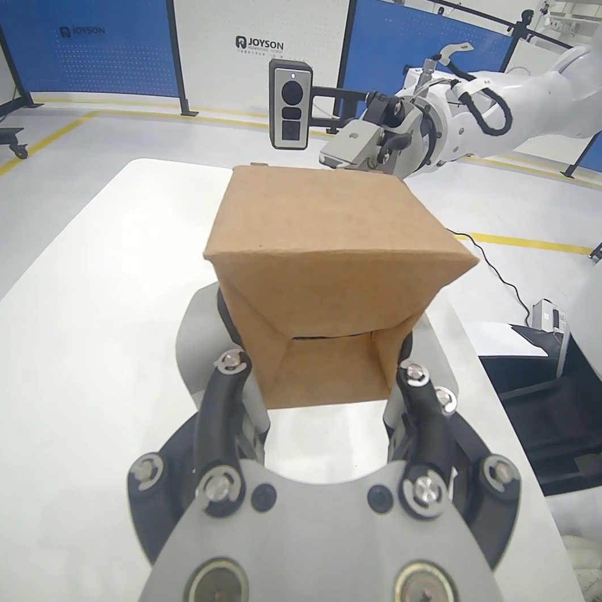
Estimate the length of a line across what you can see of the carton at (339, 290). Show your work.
True size: about 10.2 cm
Opposite edges: (335, 403), (345, 170)
Apparent size = sqrt((345 - 335)^2 + (403 - 170)^2) = 233 px
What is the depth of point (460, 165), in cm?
267.3
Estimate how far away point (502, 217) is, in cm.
204.7
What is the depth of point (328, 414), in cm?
27.8
